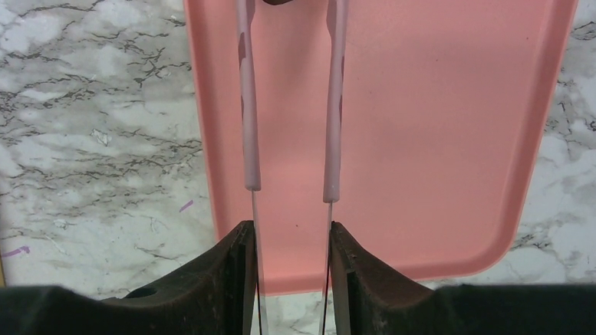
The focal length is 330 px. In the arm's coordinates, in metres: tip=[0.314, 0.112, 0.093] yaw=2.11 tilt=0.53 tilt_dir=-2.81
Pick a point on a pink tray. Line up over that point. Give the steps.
Pink tray: pixel (452, 60)
Where the gripper would land: (283, 174)
Error right in the picture ≈ 0.107 m
Error up in the picture ≈ 0.070 m
Picture right, in the arm's axes = (cos(yaw), sin(yaw)) = (cos(2.11), sin(2.11)) = (-0.513, 0.858)
Picture up, in the arm's axes = (-sin(yaw), cos(yaw)) = (-0.858, -0.513)
Move = error right · picture right + error up · picture up = 0.107 · (-0.513, 0.858) + 0.070 · (-0.858, -0.513) = (-0.115, 0.056) m
Goal = tip + move = (0.314, 0.112) + (-0.115, 0.056) = (0.199, 0.168) m
Length of the move = √((-0.115)² + 0.056²) = 0.128 m
Already lined up (within 0.02 m)? 0.128 ≥ 0.02, so no
